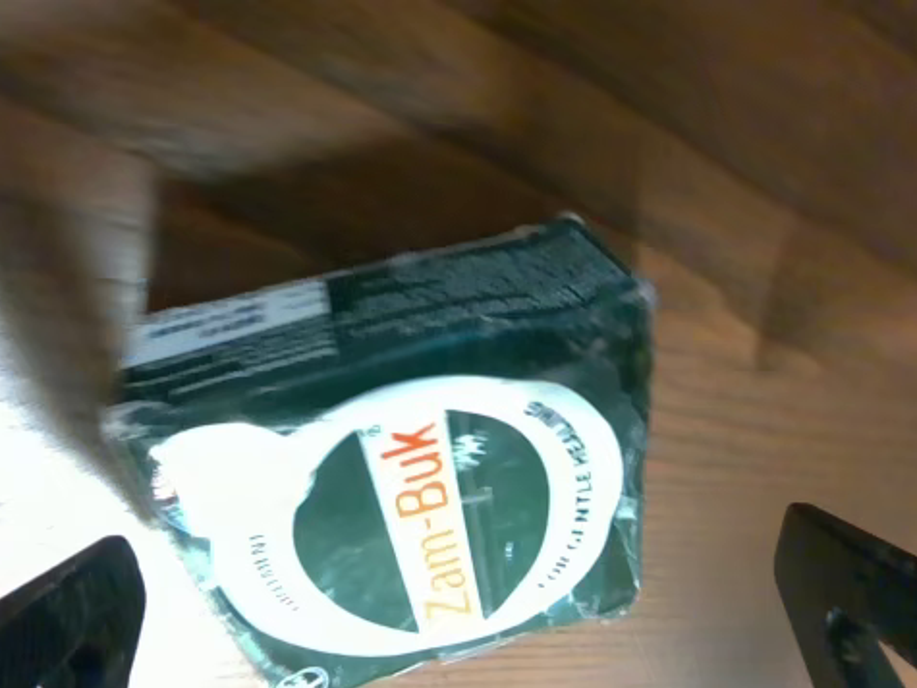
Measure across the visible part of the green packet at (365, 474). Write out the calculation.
Actual size ≈ 6.0 cm
Opposite edges: (166, 522), (647, 408)
Size in the image = √((647 − 166)² + (522 − 408)²) = 494 px
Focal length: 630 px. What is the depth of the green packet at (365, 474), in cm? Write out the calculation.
Depth = focal length × actual size ÷ size in the image = 630 × 6.0 ÷ 494 = 7.7 cm
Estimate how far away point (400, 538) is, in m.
0.081
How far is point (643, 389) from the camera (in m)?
0.078
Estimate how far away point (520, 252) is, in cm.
8.5
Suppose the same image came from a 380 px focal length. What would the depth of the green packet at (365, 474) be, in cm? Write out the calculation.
Depth = focal length × actual size ÷ size in the image = 380 × 6.0 ÷ 494 = 4.6 cm
